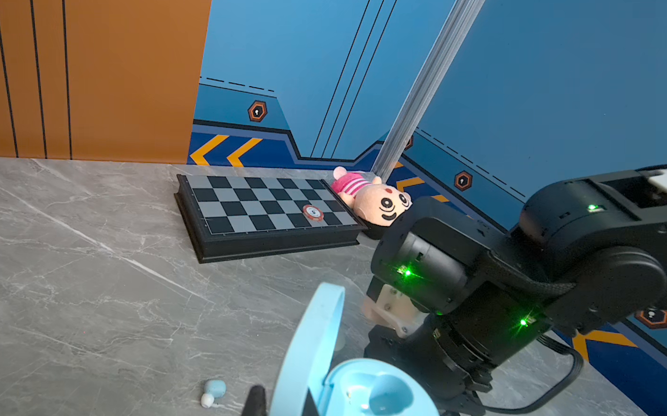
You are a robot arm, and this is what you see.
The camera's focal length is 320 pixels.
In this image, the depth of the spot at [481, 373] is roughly 27.0 centimetres.
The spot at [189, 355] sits 31.6 centimetres from the camera.
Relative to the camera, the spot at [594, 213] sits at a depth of 22.3 centimetres.
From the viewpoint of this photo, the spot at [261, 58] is 61.2 centimetres away.
